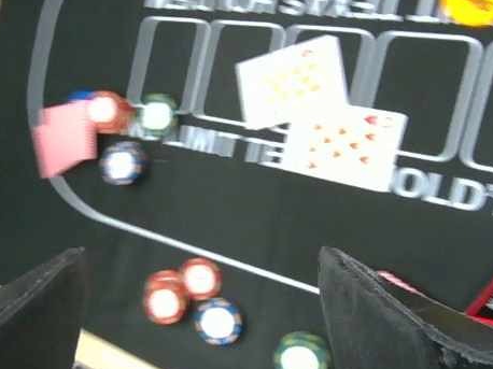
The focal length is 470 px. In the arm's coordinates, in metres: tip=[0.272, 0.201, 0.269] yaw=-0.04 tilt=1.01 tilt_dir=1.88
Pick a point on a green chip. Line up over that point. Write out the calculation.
Green chip: pixel (303, 353)
Where the gripper would land: (358, 264)
Offset right in the image ≈ -0.045 m
Offset up in the image ≈ -0.074 m
Image right, in the arm's axes = (cos(yaw), sin(yaw)) = (cos(-0.04), sin(-0.04)) = (0.999, -0.040)
Image up, in the arm's axes = (-sin(yaw), cos(yaw)) = (0.040, 0.999)
Move = offset right × image right + offset up × image up = -0.045 × (0.999, -0.040) + (-0.074) × (0.040, 0.999) = (-0.048, -0.072) m
Target = tip + move = (0.272, 0.201) + (-0.048, -0.072) = (0.224, 0.129) m
Distance to move = √((-0.048)² + (-0.072)²) = 0.087 m
Lined up already (within 0.02 m)? 0.087 ≥ 0.02, so no
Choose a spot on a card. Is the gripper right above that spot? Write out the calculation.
Card: pixel (290, 79)
Where the gripper would land: (358, 264)
Offset right in the image ≈ -0.049 m
Offset up in the image ≈ 0.160 m
Image right, in the arm's axes = (cos(yaw), sin(yaw)) = (cos(-0.04), sin(-0.04)) = (0.999, -0.040)
Image up, in the arm's axes = (-sin(yaw), cos(yaw)) = (0.040, 0.999)
Move = offset right × image right + offset up × image up = -0.049 × (0.999, -0.040) + 0.160 × (0.040, 0.999) = (-0.043, 0.162) m
Target = tip + move = (0.272, 0.201) + (-0.043, 0.162) = (0.229, 0.363) m
Distance to move = √((-0.043)² + 0.162²) = 0.168 m
Lined up (within 0.02 m)? 0.168 ≥ 0.02, so no
